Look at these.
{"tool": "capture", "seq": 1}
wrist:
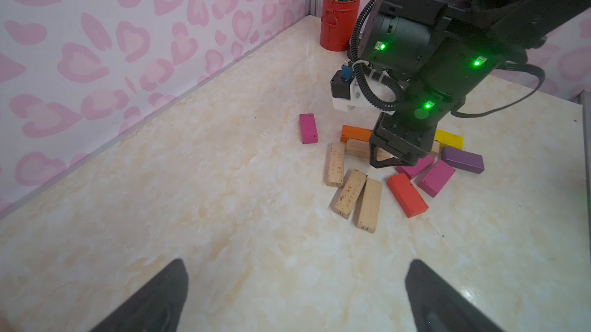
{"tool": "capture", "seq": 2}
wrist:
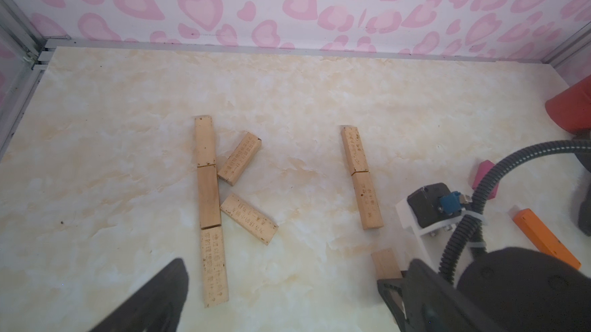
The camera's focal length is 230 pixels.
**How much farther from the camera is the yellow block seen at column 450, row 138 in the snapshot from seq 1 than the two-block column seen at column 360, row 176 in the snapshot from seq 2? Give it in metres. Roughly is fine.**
0.07 m

